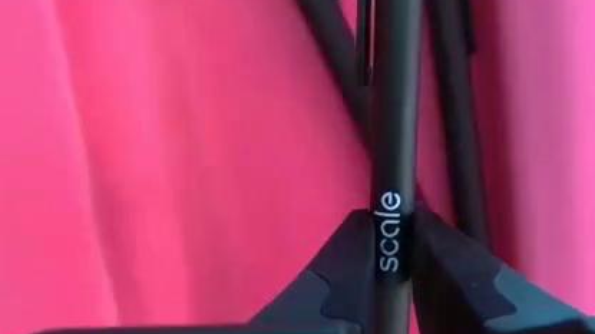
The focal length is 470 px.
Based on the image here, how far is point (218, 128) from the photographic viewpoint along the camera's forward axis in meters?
0.13

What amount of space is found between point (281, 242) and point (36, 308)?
0.209ft

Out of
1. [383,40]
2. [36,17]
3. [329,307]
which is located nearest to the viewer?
[329,307]

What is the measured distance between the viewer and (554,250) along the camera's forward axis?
12.1cm

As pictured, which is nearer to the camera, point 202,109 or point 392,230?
point 392,230

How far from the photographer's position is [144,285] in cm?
13.1

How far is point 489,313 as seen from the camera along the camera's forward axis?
0.06 meters

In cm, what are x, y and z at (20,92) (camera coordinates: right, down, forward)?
(-6.7, -1.8, 12.0)

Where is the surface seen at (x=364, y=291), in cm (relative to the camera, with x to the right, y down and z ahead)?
(1.0, 1.8, 6.8)

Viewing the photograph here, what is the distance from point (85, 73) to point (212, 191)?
0.142ft

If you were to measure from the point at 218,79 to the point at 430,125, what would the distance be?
0.06m

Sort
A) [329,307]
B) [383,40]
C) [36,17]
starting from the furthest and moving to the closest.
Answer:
[36,17], [383,40], [329,307]

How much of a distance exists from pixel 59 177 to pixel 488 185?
0.11 meters

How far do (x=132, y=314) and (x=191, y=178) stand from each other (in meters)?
0.04

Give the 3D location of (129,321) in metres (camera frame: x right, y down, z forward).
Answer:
(-0.044, 0.041, 0.131)

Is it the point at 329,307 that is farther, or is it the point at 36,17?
the point at 36,17

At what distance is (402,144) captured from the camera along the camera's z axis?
0.315 ft

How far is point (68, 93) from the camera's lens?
0.399ft

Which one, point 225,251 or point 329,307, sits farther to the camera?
point 225,251

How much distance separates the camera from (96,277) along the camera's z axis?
5.06 inches

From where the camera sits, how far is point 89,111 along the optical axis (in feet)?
0.40

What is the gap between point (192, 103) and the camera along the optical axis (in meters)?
0.13
